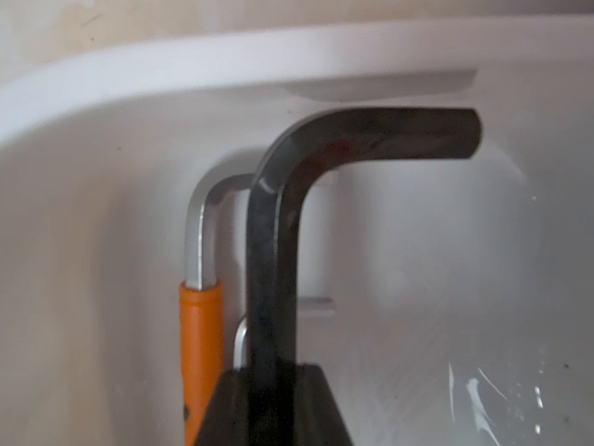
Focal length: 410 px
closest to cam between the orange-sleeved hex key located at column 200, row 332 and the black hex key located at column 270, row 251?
The black hex key is closest.
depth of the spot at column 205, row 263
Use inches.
Estimated at 4.1 inches.
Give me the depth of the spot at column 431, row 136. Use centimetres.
Roughly 8.8 centimetres.
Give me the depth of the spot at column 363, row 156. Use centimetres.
Roughly 8.6 centimetres.
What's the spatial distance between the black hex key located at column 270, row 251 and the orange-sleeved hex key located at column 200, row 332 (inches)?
About 1.4 inches, straight-line.
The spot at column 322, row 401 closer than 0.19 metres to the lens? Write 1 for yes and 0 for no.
1
